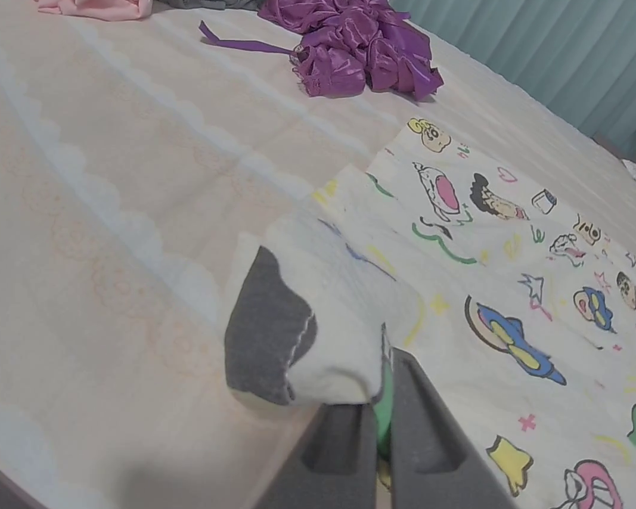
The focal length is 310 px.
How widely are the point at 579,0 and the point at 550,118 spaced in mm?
760

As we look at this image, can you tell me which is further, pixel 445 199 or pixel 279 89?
pixel 279 89

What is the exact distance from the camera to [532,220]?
22.2cm

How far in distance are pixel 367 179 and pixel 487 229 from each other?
93 millimetres

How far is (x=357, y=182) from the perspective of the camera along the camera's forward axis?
16.8 cm

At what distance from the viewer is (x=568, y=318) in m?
0.17

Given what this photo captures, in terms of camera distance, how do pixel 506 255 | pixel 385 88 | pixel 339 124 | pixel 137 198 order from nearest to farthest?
pixel 137 198
pixel 506 255
pixel 339 124
pixel 385 88

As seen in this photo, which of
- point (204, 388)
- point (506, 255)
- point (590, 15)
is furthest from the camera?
point (590, 15)

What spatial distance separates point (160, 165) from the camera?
14.3cm

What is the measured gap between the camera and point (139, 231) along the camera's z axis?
119mm

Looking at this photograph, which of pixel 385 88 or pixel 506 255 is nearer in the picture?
pixel 506 255

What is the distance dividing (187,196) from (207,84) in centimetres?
11.4

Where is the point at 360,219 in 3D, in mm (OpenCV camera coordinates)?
(19, -16, 143)

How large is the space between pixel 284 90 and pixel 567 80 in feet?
5.08

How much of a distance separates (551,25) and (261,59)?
146.8cm

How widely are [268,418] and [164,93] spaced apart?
191mm

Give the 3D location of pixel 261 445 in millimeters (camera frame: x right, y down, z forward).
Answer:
(-19, 58, 89)

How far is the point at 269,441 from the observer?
91 mm

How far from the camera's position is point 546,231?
220 mm

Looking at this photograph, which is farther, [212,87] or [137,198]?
[212,87]

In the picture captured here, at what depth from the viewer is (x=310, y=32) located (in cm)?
33.2

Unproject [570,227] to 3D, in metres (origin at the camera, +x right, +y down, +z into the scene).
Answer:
(0.245, -0.016, 0.240)

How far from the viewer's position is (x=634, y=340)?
6.85 inches
